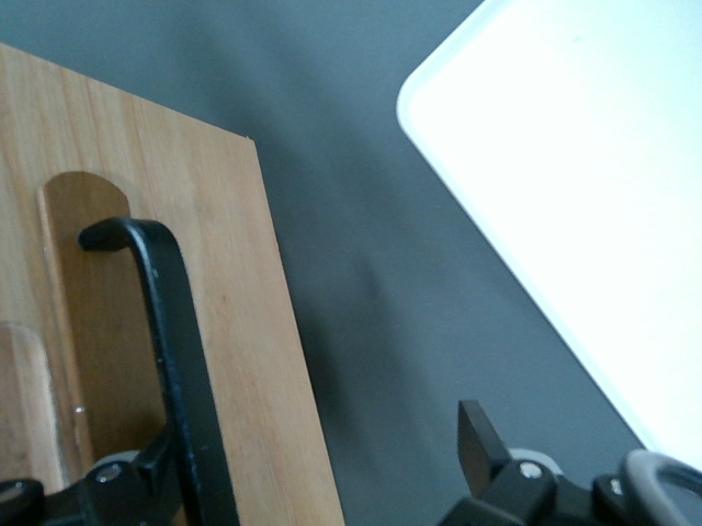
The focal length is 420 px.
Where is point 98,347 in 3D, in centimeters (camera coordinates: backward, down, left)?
(-14.1, 2.8, 8.7)

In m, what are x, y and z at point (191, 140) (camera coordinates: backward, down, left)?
(-0.261, -0.076, 0.102)

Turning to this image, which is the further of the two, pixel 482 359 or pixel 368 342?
pixel 368 342

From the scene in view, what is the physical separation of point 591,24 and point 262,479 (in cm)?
37.1

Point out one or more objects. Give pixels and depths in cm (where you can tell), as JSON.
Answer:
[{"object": "cream tray", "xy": [570, 197], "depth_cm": 31.5}, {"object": "black wire handle", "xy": [165, 318]}]

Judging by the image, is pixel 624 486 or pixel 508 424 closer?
pixel 624 486

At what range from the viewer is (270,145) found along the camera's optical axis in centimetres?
43.8

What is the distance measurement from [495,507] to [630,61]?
33.3 cm

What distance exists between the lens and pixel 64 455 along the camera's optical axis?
0.14 m

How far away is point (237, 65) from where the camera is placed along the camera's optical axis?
45.3 cm

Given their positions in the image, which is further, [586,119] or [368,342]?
[368,342]

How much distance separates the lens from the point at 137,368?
0.15 metres

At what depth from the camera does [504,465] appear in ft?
0.34

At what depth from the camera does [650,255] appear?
29.3 centimetres

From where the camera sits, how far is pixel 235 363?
22.8 cm

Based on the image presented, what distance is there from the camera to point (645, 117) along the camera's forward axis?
0.29 meters

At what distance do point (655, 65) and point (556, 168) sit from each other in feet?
0.29

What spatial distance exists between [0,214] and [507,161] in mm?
316
